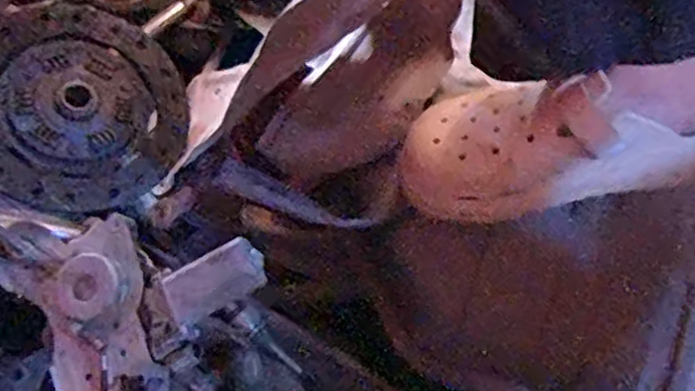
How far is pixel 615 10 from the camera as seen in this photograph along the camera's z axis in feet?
1.381

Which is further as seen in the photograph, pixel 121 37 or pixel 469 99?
pixel 121 37

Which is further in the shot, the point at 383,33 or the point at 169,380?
the point at 383,33

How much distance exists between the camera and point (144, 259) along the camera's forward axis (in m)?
0.488

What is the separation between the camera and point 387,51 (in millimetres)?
585

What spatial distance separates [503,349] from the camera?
512mm

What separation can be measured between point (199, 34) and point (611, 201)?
49.9cm

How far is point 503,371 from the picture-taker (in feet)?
1.676

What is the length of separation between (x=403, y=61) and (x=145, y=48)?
9.41 inches

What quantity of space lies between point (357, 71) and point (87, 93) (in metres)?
0.233

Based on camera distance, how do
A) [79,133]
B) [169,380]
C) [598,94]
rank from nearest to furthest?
[598,94], [169,380], [79,133]

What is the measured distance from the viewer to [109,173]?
0.569 m

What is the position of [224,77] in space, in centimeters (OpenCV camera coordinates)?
(-12.1, -11.7, 65.9)

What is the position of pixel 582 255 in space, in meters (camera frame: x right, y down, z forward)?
(0.181, 0.046, 0.495)

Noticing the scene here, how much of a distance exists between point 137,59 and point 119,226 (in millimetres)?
187

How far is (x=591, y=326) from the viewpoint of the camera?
49.0 cm

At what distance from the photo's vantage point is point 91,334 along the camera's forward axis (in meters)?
0.460

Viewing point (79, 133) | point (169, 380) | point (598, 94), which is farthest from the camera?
point (79, 133)

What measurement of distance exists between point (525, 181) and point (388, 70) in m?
0.182

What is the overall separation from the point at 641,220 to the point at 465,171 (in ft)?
0.471

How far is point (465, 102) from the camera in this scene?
0.495m

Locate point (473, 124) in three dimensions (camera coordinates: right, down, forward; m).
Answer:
(0.093, -0.052, 0.478)

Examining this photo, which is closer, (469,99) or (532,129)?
(532,129)
